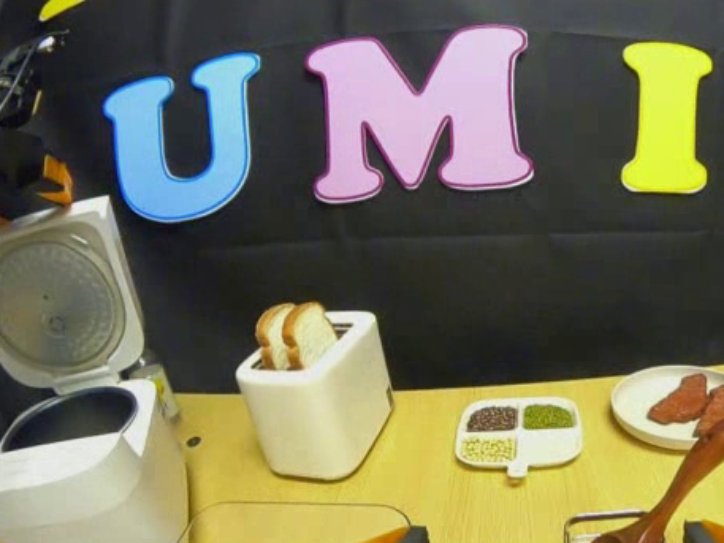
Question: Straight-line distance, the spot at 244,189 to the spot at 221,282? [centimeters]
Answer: approximately 18 cm

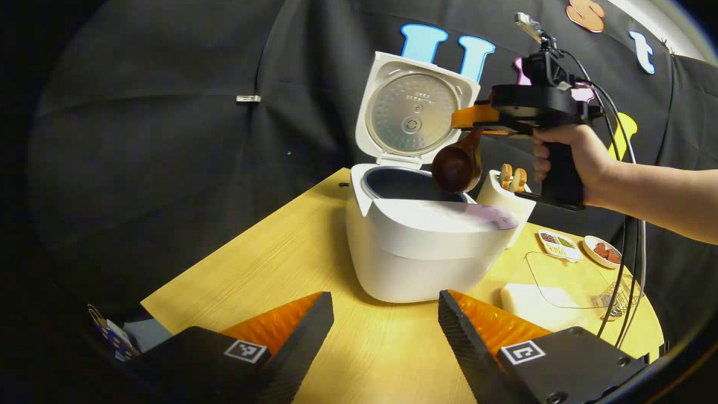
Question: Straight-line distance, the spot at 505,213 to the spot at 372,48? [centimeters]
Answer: approximately 74 cm

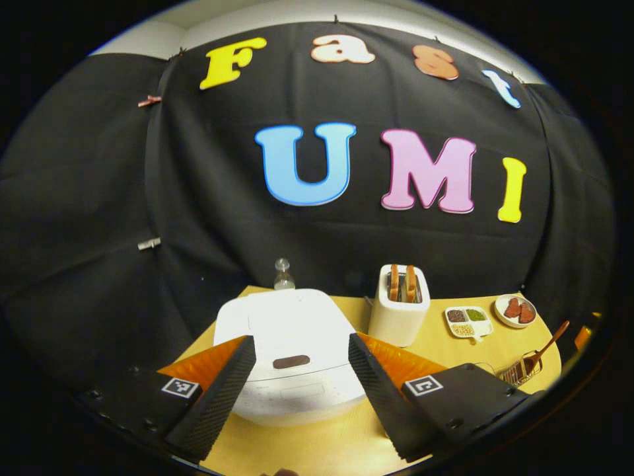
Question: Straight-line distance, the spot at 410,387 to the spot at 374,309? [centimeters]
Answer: approximately 46 cm

